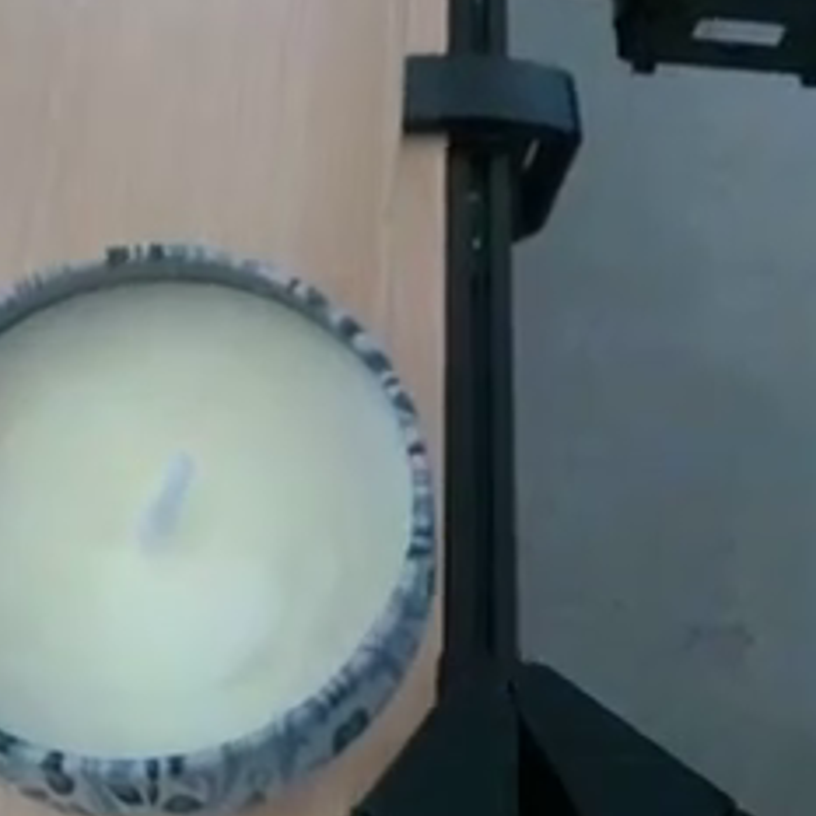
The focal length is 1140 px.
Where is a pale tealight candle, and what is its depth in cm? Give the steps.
Pixel: (141, 513)
Edge pixels: (12, 295), (295, 775)
Apparent size = √((295 − 12)² + (775 − 295)²) = 557 px
Actual size ≈ 6.6 cm
Depth = focal length × actual size ÷ apparent size = 1140 × 6.6 ÷ 557 = 13.5 cm
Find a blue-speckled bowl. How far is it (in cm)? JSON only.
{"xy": [155, 789], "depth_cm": 11.9}
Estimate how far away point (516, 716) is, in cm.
9.2
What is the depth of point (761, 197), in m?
1.378
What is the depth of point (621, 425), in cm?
125.4
